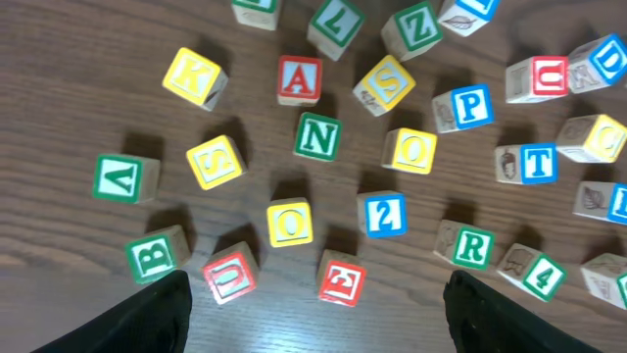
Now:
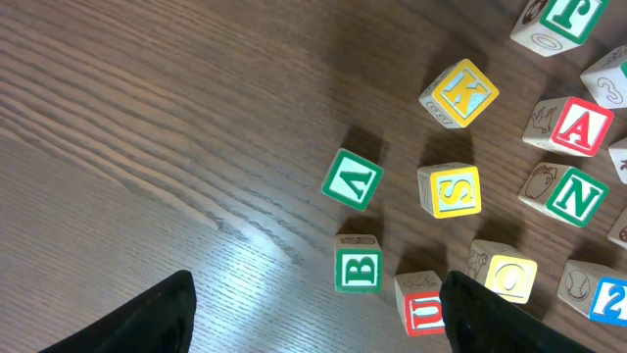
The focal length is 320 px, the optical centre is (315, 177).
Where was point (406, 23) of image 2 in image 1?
[144, 32]
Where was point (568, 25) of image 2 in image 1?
[257, 1]
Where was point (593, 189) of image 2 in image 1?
[329, 126]
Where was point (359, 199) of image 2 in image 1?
[129, 193]
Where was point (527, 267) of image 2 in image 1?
[302, 209]
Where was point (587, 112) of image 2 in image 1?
[299, 64]
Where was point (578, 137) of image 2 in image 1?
[300, 87]
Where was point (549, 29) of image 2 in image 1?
[244, 7]
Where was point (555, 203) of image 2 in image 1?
[303, 146]
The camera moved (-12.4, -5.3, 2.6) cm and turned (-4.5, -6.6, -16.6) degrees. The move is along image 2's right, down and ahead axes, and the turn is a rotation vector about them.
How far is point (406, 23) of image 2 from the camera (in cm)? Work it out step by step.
In image 1: (144, 32)
Lens distortion: small
Without the rotation = (144, 32) rotated by (4.5, 6.6, 16.6) degrees = (233, -30)
Parallax in x = 233 − 406 = -173 px
Pixels from centre = 233 − 315 = -82 px
Depth = (focal length × move right − pixels from centre × move ahead) ÷ parallax = (320 × (-12.4) − (-82) × 2.6) ÷ (-173) = (-3968 − (-213.2)) ÷ (-173) = -3754.8 ÷ (-173) = 21.7 cm
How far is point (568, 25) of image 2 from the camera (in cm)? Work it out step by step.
In image 1: (257, 1)
Lens distortion: small
Without the rotation = (257, 1) rotated by (4.5, 6.6, 16.6) degrees = (350, -36)
Parallax in x = 350 − 568 = -218 px
Pixels from centre = 350 − 315 = 35 px
Depth = (focal length × move right − pixels from centre × move ahead) ÷ parallax = (320 × (-12.4) − 35 × 2.6) ÷ (-218) = (-3968 − 91) ÷ (-218) = -4059 ÷ (-218) = 18.6 cm
